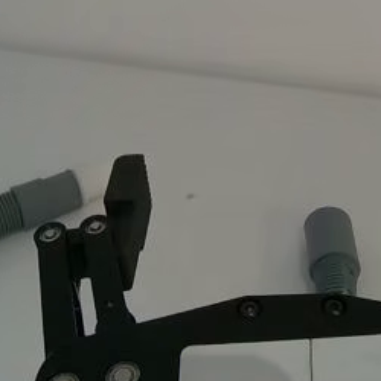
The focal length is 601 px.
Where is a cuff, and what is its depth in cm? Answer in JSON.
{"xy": [330, 241], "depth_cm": 30.9}
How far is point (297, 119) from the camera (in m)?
0.447
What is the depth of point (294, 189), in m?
0.385
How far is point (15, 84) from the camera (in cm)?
46.9
